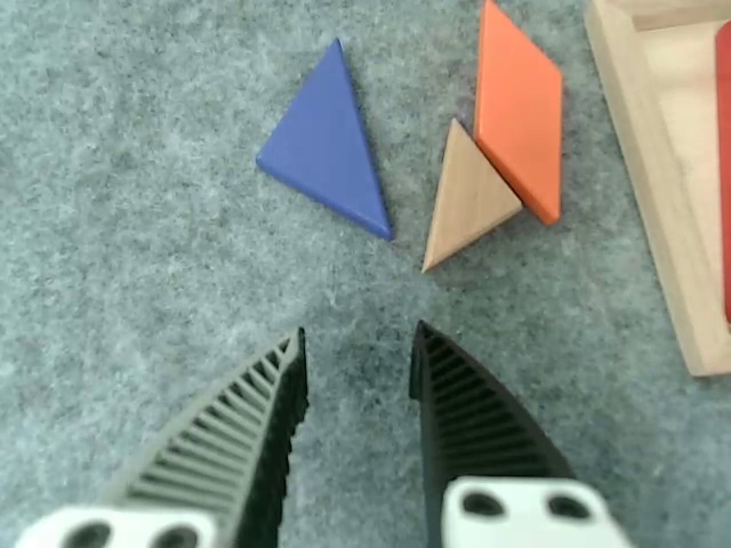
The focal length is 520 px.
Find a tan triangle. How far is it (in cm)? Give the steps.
Location: (467, 200)
Endpoints: (437, 195), (519, 211)
Span in the image = sqrt((519 - 437)^2 + (211 - 195)^2) = 84 px
Physical span ≈ 2.4 cm
Distance = focal length * physical span / span in the image = 520 * 2.4 / 84 = 14.9 cm
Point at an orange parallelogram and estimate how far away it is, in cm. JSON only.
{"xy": [520, 109], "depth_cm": 16.1}
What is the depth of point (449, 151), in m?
0.157
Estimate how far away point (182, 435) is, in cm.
9.4
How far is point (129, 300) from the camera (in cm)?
15.6
